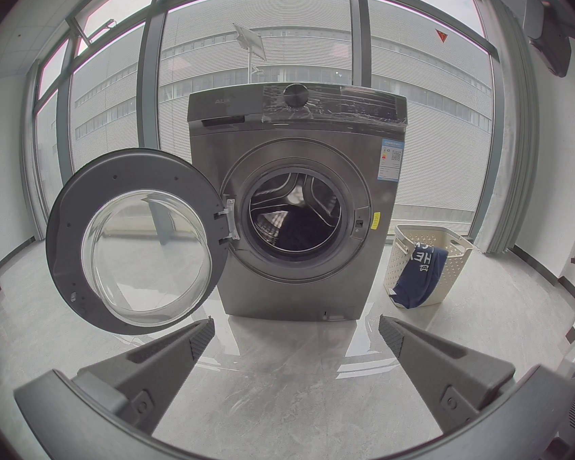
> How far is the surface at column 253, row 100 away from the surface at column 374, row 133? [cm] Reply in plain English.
My estimate is 31.1 centimeters.
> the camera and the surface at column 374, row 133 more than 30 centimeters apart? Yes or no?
Yes
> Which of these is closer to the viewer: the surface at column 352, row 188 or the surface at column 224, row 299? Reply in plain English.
The surface at column 352, row 188 is the nearer one.
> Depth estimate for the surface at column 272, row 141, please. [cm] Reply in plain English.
It's roughly 41.6 centimeters from the lens.
